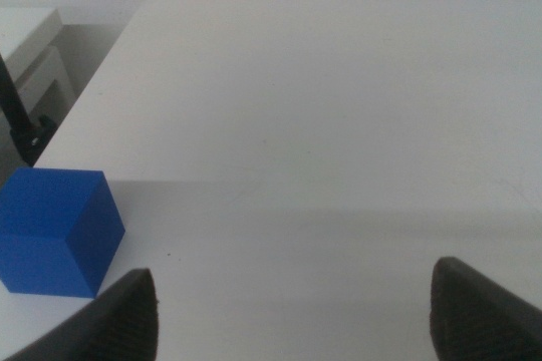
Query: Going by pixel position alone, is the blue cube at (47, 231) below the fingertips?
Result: No
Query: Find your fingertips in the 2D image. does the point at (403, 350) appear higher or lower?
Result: Lower
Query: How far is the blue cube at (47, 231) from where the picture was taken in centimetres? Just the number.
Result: 21.2
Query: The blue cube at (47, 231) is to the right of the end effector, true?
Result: No
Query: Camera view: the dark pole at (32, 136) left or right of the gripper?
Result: left
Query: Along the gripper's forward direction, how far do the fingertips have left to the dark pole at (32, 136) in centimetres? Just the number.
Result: 31.2
